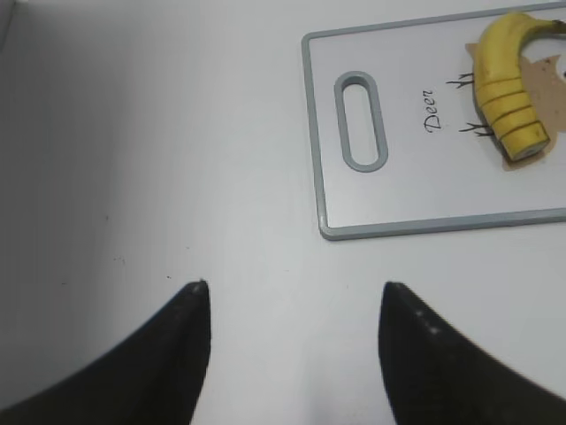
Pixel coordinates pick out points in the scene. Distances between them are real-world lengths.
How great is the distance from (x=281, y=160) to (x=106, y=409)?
34.4cm

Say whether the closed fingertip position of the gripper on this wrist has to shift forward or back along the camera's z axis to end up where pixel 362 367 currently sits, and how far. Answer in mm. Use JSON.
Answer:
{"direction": "forward", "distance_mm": 201}

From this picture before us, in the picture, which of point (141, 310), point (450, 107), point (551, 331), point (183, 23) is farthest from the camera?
point (183, 23)

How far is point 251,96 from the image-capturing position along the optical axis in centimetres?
43.2

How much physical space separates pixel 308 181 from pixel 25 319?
26.4cm

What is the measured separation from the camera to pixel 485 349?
1.044 feet

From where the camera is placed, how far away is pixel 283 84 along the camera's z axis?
0.43 metres

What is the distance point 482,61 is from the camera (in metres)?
0.39

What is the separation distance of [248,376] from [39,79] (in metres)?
0.38

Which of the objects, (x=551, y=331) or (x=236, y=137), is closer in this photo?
(x=551, y=331)

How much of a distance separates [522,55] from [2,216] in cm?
50.6

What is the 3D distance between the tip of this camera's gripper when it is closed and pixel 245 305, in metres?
0.24

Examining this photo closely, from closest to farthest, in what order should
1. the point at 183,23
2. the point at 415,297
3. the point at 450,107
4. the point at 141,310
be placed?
1. the point at 415,297
2. the point at 141,310
3. the point at 450,107
4. the point at 183,23

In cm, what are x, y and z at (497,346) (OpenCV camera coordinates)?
(15.3, 10.7, 31.8)

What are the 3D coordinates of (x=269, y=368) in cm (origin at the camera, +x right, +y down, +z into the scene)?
(-1.2, 12.8, 32.8)

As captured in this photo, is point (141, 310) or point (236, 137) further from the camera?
point (236, 137)

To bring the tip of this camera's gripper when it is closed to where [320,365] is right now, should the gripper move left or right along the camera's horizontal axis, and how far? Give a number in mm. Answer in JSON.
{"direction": "right", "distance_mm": 24}

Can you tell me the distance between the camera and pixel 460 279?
1.115 ft

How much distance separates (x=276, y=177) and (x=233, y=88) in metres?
0.11

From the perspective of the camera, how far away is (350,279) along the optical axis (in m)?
0.35

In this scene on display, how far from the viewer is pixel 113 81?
460 millimetres

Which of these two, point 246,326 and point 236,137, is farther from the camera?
point 236,137

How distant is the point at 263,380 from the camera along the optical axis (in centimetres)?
32.5

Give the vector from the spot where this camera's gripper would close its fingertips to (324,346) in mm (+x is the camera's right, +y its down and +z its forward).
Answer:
(27, 79, 210)

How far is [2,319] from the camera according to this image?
1.202ft

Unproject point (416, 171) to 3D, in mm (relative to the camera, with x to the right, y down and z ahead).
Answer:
(113, -24, 376)

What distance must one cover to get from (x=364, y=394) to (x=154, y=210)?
0.23m
